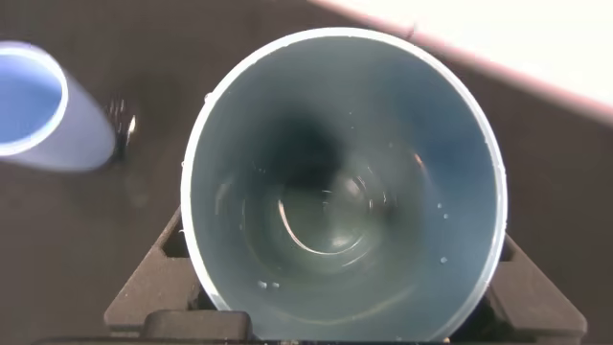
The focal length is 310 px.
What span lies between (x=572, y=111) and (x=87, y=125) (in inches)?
21.68

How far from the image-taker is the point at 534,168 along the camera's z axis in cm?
37.8

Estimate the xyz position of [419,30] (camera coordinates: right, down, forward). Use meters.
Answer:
(0.146, -0.185, 0.392)

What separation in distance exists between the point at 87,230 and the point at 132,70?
0.17 meters

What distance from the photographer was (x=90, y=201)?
0.974 feet

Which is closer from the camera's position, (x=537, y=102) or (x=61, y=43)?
(x=61, y=43)

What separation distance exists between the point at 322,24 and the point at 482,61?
0.696ft

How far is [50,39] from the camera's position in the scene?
12.73 inches

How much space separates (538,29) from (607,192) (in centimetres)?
23.3

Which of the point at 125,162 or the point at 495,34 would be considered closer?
the point at 125,162

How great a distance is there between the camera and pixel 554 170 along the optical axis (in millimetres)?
382

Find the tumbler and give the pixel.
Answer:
(239, 105)

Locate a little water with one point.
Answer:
[336,216]

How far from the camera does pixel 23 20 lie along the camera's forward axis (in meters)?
0.32

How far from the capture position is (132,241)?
0.29 meters

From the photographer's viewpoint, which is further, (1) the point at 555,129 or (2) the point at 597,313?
(1) the point at 555,129

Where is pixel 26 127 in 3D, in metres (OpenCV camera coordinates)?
(-0.236, -0.041, 0.261)

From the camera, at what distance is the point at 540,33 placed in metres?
0.42

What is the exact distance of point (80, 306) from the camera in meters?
0.28
